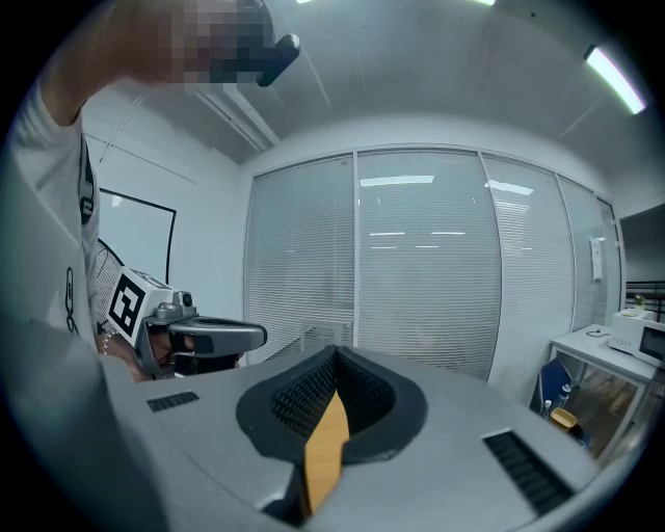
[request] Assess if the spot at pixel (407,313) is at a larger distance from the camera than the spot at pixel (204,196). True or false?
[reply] False
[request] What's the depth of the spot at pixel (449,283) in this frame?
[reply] 98.0 cm
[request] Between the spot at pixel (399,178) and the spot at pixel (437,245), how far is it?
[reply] 62.3 cm
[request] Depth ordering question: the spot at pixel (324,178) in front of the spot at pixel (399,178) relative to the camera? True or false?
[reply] False
